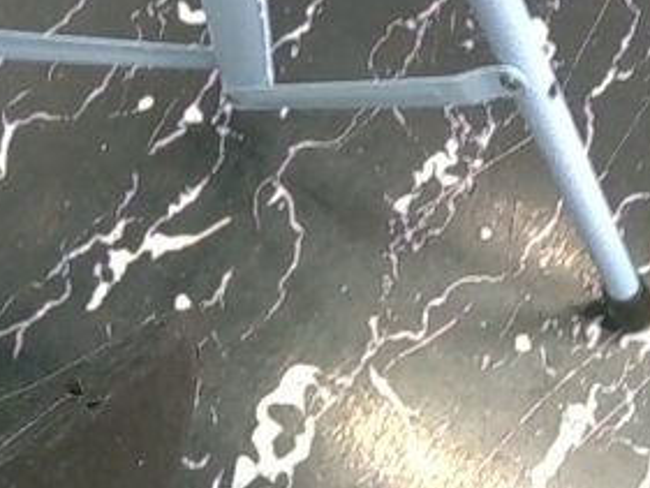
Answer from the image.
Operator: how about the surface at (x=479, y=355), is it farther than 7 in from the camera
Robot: yes
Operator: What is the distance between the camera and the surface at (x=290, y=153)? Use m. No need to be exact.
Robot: about 0.39 m
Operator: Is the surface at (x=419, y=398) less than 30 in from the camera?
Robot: yes
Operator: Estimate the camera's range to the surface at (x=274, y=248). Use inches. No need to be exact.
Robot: about 15 in
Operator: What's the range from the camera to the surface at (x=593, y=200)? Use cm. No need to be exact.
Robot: about 29 cm
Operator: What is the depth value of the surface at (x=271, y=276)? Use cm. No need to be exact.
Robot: about 37 cm
